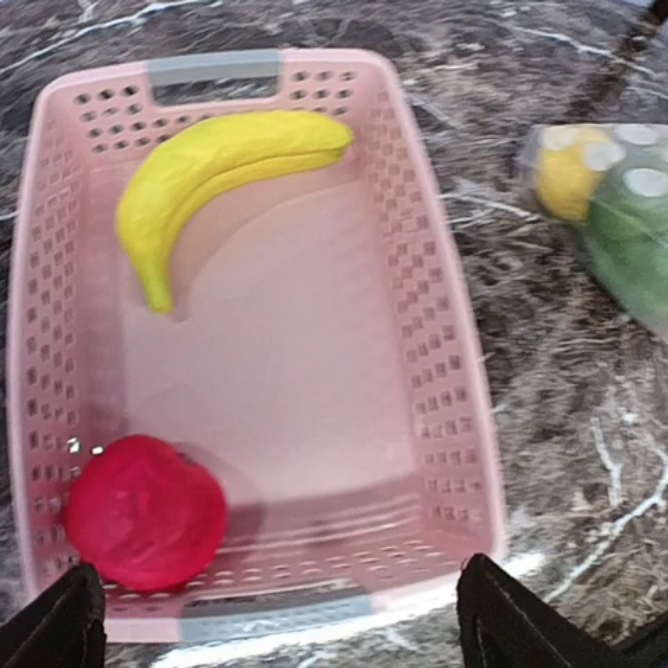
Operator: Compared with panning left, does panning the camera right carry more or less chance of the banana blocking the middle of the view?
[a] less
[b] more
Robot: a
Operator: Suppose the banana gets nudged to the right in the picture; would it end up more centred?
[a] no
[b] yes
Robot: b
